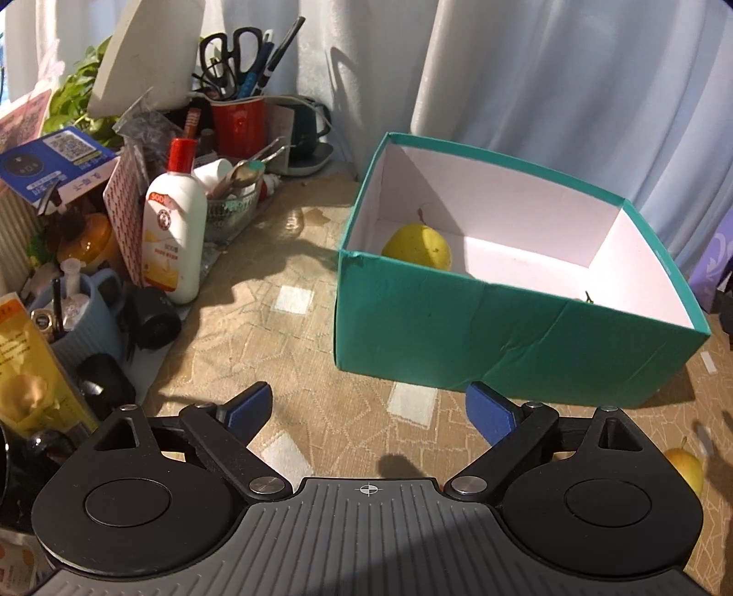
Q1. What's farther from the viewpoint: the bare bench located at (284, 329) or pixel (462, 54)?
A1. The more distant is pixel (462, 54).

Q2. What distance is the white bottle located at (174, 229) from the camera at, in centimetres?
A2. Estimated at 26.4cm.

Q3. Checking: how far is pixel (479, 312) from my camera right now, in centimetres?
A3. Pixel (479, 312) sits about 18.2cm away.

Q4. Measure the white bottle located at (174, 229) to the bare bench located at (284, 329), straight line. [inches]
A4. Roughly 5.3in.

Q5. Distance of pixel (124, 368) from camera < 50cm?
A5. Yes.

